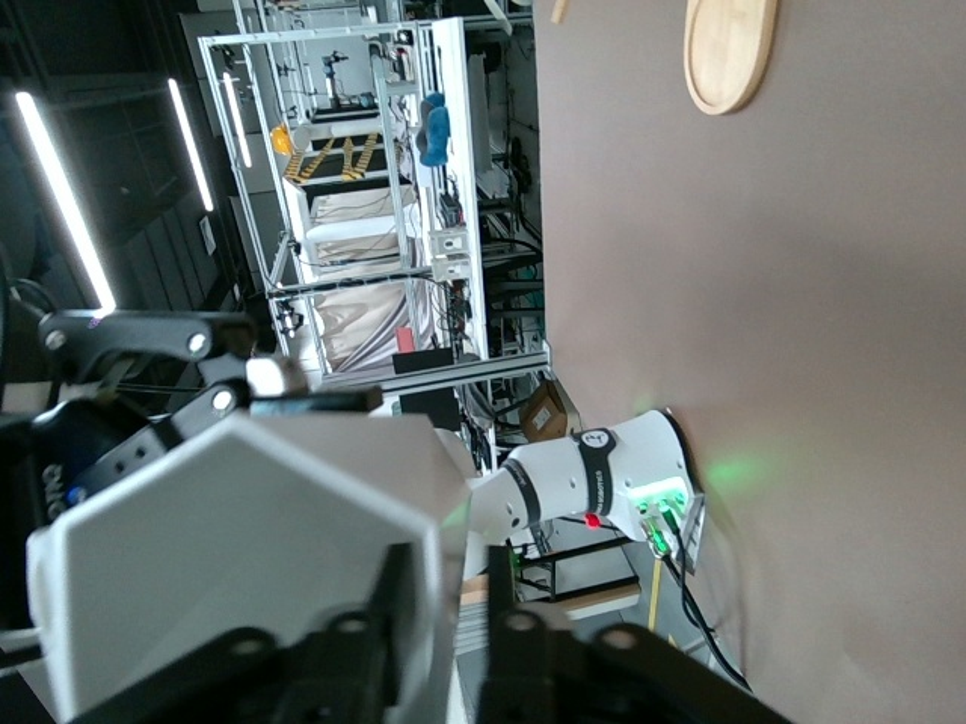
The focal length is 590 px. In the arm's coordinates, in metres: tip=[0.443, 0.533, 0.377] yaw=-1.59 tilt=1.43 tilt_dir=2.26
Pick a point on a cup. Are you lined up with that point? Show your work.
Cup: at (227, 560)
Going straight down, the gripper lands at: (456, 575)
Error right in the picture ≈ -0.007 m
Error up in the picture ≈ 0.018 m
Picture right, in the arm's axes = (cos(yaw), sin(yaw)) = (cos(-1.59), sin(-1.59)) = (-0.019, -1.000)
Picture up, in the arm's axes = (-sin(yaw), cos(yaw)) = (1.000, -0.019)
Move = error right · picture right + error up · picture up = -0.007 · (-0.019, -1.000) + 0.018 · (1.000, -0.019) = (0.018, 0.007) m
Target = tip + move = (0.443, 0.533) + (0.018, 0.007) = (0.461, 0.540) m
Length of the move = √(0.018² + 0.007²) = 0.019 m
Lined up (within 0.02 m)? 0.019 < 0.02, so yes
